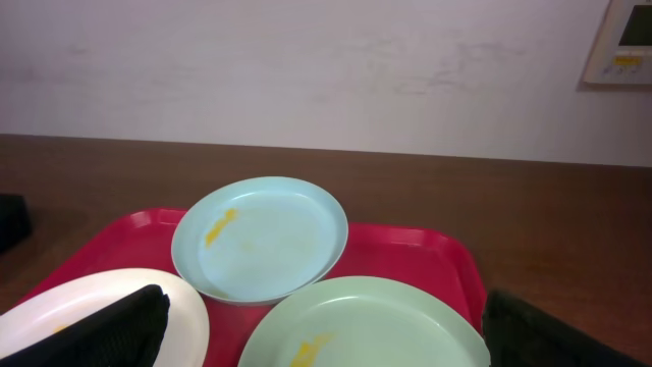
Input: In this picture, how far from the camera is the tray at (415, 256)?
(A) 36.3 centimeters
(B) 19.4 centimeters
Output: A
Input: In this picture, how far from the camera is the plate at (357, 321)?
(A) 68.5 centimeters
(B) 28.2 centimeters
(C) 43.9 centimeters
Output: B
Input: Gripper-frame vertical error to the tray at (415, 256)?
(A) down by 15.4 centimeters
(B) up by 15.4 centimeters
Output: A
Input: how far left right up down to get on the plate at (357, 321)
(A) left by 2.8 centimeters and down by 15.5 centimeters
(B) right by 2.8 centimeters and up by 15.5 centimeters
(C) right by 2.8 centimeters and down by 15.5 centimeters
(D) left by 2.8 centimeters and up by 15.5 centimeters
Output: C
